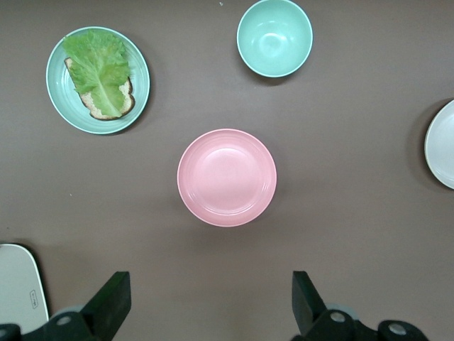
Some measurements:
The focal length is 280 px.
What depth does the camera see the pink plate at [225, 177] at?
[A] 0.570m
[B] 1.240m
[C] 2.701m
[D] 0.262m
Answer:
[A] 0.570m
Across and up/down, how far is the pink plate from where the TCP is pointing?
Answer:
0.003m to the right, then 0.019m up
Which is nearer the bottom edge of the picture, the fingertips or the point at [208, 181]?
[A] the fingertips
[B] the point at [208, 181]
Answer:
[A] the fingertips
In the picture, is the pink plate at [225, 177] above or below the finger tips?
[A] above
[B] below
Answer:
[A] above
